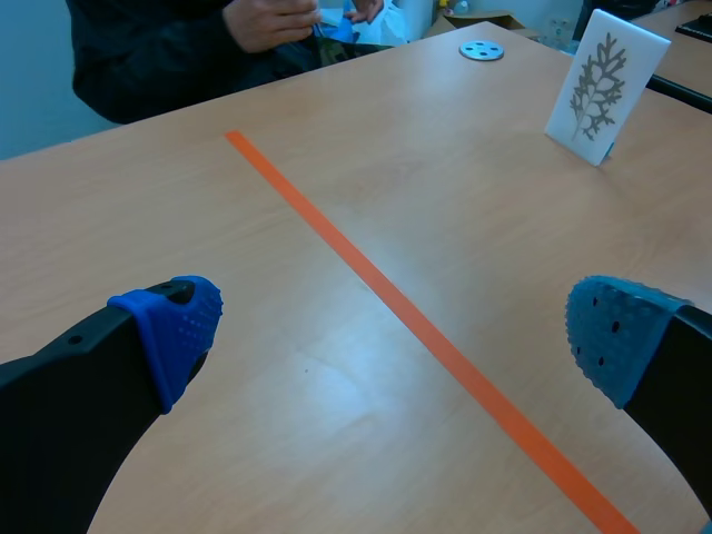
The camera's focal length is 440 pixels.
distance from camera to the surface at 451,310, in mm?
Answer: 370 mm.
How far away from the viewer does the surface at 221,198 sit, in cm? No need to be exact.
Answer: 46 cm.
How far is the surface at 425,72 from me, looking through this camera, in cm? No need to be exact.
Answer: 63 cm.
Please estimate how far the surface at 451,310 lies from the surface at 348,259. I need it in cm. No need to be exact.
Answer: 10 cm.
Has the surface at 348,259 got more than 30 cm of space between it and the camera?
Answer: Yes.
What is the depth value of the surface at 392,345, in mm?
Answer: 350 mm.
